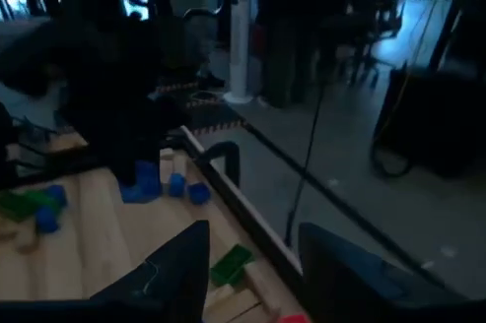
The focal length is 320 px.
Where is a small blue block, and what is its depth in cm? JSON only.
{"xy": [47, 226], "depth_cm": 50.3}
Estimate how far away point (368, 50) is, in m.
3.44
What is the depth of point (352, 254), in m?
0.08
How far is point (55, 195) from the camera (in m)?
0.54
